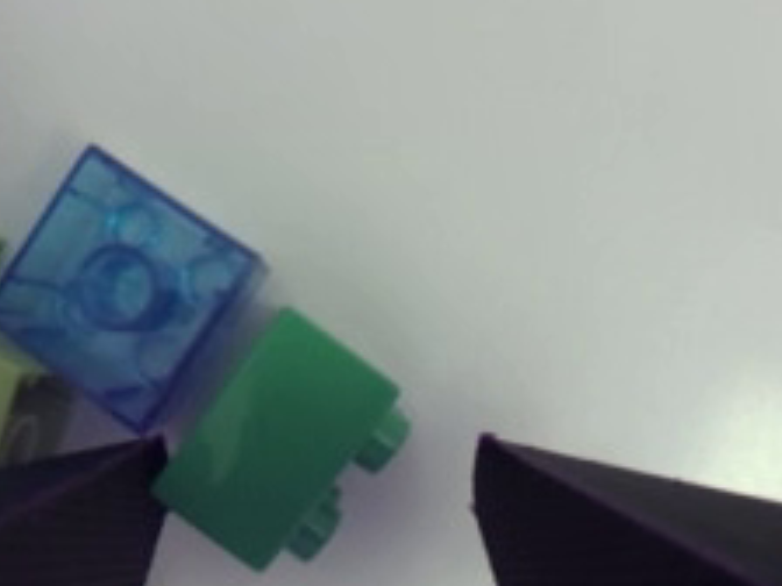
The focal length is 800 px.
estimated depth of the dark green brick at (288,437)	10.8 cm
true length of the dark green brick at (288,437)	3.3 cm
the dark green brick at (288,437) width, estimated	2.1 cm
